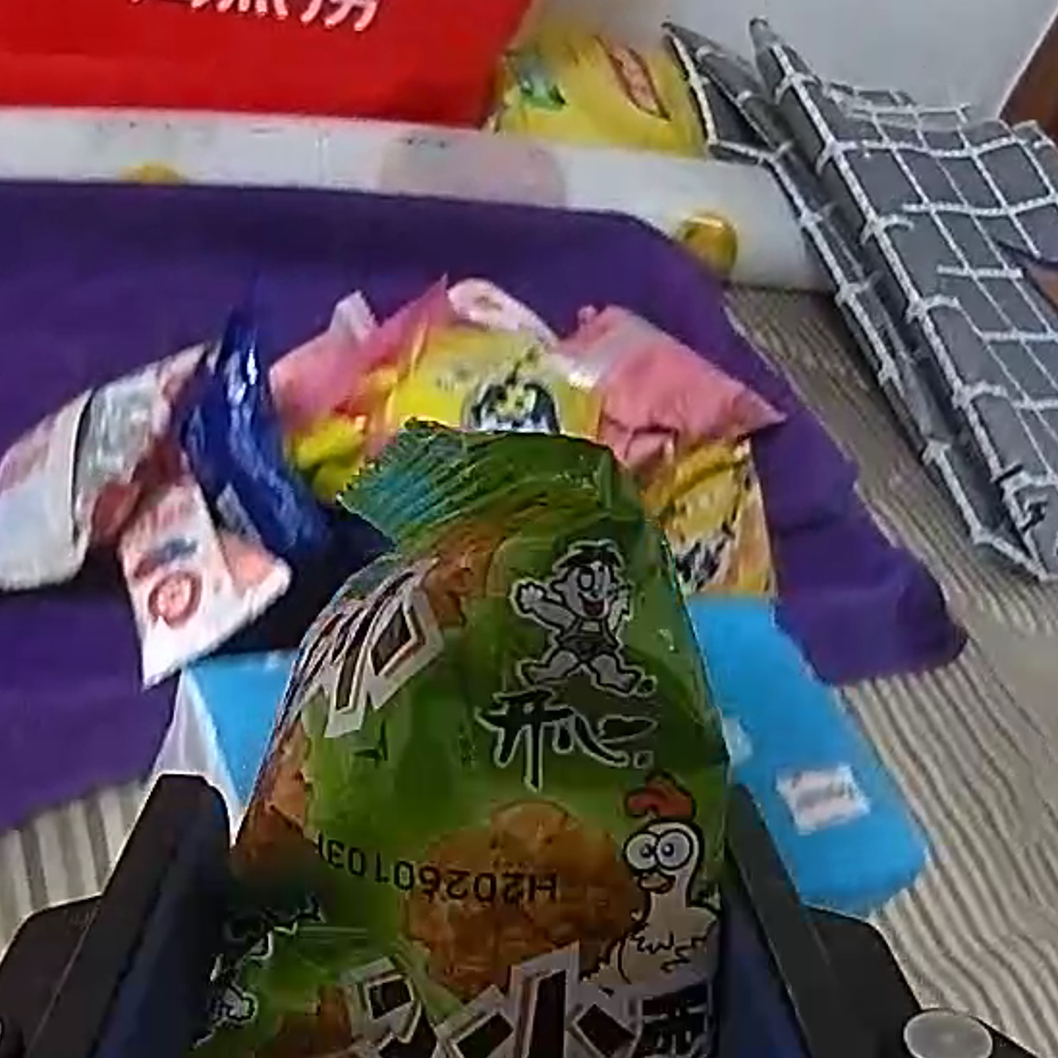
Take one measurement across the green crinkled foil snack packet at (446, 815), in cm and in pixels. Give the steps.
Physical span: about 4.4 cm
Endpoints: (247, 803), (725, 834)
Apparent span = sqrt((725 - 247)^2 + (834 - 803)^2) = 479 px
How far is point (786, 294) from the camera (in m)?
0.562
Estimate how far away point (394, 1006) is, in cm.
9.6
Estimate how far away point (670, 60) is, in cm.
60.3
